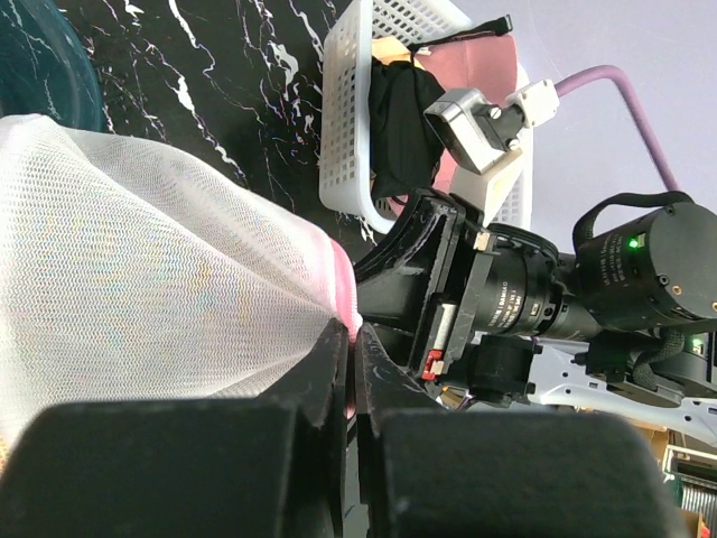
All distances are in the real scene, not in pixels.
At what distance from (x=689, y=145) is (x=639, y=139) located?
0.058m

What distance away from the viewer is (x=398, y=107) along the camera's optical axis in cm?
42.5

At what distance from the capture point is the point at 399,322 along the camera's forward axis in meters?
0.251

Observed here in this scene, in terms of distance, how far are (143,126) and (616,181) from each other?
0.627 m

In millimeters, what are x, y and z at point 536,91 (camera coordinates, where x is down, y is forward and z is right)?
(-91, 217, 88)

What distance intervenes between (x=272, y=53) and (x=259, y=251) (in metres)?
0.356

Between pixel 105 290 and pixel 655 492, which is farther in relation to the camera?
pixel 105 290

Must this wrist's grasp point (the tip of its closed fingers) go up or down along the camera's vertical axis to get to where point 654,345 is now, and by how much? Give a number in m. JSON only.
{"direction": "down", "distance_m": 0.023}

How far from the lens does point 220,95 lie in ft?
1.298

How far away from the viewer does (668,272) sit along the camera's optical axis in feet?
0.635

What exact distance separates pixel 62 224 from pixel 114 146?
0.038 metres

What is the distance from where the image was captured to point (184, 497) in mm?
30

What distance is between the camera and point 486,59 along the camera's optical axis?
0.504 meters

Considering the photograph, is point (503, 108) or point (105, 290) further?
point (503, 108)

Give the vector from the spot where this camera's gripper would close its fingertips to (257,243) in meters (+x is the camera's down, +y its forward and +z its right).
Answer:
(-0.030, 0.008, -0.035)

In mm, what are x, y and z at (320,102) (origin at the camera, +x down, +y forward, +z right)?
(-188, 481, -43)

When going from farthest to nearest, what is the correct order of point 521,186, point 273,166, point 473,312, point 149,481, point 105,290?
point 521,186 > point 273,166 > point 473,312 > point 105,290 > point 149,481

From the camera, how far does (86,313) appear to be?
14.9cm

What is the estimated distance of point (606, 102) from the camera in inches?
23.20

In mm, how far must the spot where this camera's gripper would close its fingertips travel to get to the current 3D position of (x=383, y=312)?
100

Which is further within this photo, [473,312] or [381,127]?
[381,127]

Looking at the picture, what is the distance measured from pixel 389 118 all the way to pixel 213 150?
16.5cm

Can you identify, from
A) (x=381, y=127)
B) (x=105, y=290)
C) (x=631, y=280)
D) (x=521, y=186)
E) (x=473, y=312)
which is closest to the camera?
(x=105, y=290)

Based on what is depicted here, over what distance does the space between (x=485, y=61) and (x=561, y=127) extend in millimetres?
206

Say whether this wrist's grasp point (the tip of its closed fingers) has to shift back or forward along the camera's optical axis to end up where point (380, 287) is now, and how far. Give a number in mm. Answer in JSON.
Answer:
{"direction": "forward", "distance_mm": 95}

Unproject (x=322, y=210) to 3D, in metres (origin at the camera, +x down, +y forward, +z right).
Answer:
(-0.069, 0.483, -0.042)

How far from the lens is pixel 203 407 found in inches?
1.33
